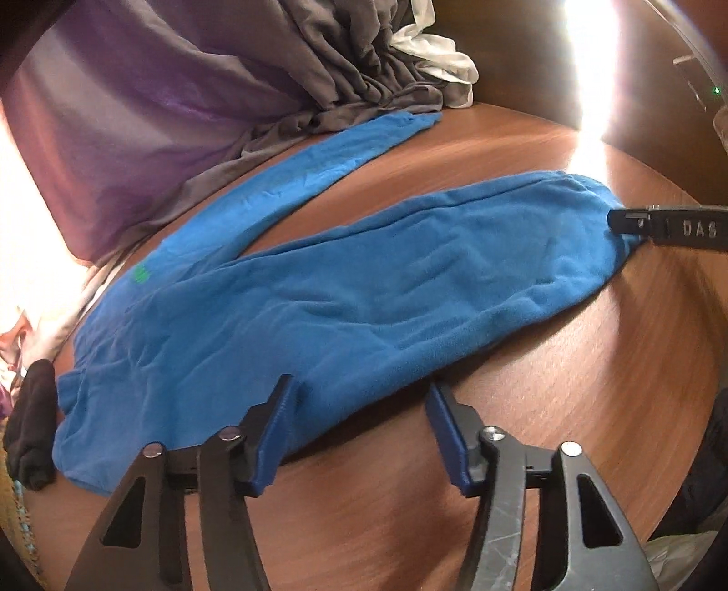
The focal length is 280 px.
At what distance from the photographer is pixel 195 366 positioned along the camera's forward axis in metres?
0.15

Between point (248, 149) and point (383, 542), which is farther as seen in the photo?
point (248, 149)

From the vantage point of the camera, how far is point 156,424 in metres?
0.13

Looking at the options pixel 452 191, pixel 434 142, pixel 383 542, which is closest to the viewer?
pixel 383 542

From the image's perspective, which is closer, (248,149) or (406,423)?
(406,423)

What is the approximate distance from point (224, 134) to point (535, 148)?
47.3 centimetres

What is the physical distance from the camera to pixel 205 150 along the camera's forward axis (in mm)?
368

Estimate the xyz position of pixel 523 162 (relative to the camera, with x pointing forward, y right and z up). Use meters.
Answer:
(0.213, 0.164, 0.146)

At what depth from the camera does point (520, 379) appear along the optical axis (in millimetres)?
107

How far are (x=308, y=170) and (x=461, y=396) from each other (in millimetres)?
293

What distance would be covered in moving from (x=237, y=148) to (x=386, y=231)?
39.2 cm

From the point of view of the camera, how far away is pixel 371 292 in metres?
0.15

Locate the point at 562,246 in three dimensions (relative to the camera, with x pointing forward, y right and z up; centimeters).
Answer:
(13.4, 12.5, 3.8)

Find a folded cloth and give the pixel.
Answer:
(32, 432)

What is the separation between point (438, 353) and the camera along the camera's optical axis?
10.5cm

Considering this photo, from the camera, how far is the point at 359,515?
0.09 meters

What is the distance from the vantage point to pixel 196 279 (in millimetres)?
189

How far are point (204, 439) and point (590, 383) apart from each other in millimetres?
194
